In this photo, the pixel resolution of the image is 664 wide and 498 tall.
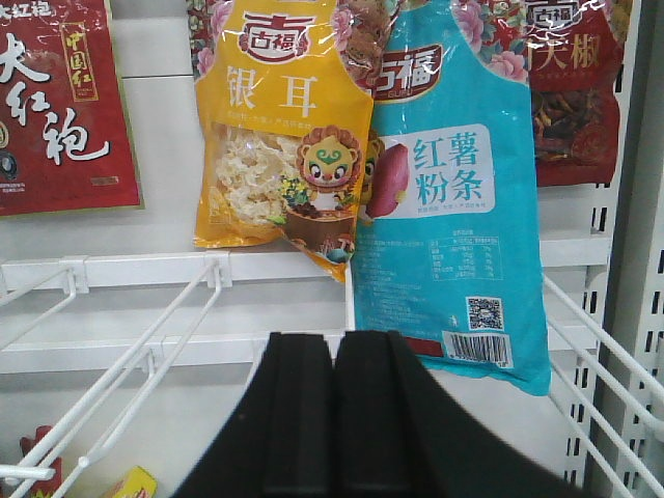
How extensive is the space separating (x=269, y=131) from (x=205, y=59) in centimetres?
10.3

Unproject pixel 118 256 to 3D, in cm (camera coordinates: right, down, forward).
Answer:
(-22.7, 2.7, 54.7)

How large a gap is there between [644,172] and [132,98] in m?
0.533

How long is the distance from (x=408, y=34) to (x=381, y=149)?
0.094 metres

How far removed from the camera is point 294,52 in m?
0.422

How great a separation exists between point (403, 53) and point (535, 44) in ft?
0.382

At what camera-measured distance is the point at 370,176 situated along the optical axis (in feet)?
1.472

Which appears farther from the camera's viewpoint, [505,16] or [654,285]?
[654,285]

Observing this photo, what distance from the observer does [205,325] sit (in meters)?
0.584

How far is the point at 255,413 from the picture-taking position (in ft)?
0.280

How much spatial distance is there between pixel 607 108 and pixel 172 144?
0.417 m

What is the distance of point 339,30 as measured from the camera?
0.409 m

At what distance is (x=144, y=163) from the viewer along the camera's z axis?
0.533 meters

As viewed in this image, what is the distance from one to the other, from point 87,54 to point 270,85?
16.9 centimetres

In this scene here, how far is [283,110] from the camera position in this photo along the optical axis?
0.438m

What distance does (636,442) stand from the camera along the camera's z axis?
651 mm

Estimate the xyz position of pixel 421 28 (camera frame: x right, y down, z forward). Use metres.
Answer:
(0.072, -0.162, 0.412)

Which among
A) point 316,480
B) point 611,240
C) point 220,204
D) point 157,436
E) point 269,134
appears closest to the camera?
point 316,480

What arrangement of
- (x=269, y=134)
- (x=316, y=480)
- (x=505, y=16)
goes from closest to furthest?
(x=316, y=480), (x=505, y=16), (x=269, y=134)

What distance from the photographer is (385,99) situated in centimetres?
43.1

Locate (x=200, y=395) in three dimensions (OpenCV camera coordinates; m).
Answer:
(-0.157, 0.197, 0.616)

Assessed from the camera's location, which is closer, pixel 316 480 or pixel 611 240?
pixel 316 480

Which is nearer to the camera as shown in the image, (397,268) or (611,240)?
(397,268)
